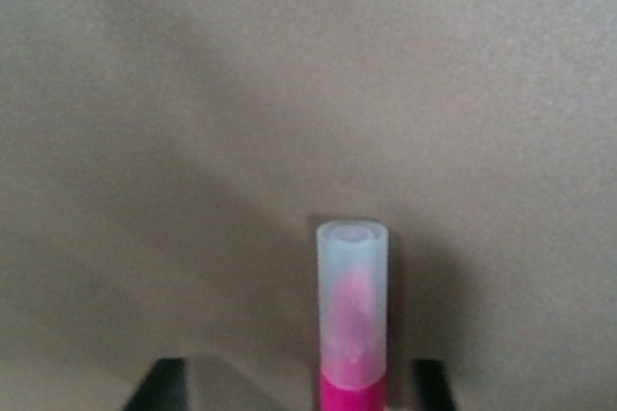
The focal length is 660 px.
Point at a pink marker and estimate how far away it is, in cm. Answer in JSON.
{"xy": [353, 248], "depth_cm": 14.0}
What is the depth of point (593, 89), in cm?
13.5
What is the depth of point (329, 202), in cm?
14.7
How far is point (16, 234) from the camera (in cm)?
15.5
